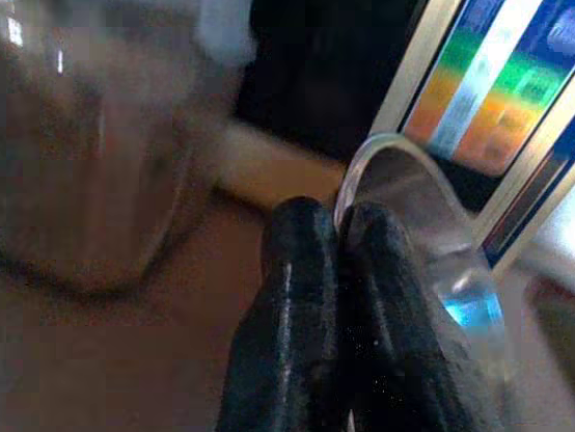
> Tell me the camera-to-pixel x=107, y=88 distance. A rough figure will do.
14 centimeters
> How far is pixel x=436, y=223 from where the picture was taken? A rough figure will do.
21 centimeters
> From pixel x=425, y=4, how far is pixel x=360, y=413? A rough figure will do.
20 centimeters
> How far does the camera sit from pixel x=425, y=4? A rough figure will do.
20 centimeters
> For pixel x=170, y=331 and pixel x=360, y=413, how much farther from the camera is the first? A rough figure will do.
14 centimeters
